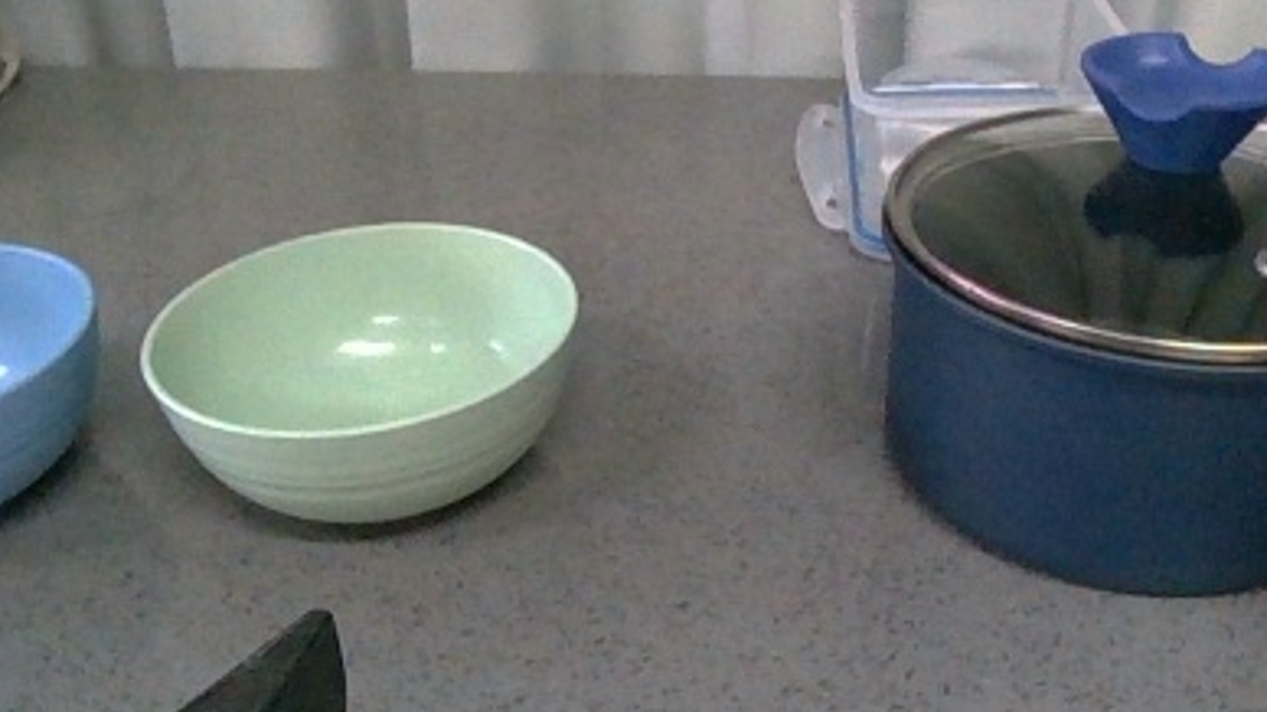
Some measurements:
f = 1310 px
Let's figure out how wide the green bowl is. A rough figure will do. My estimate is 12 cm.
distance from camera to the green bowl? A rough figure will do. Somewhere near 47 cm.
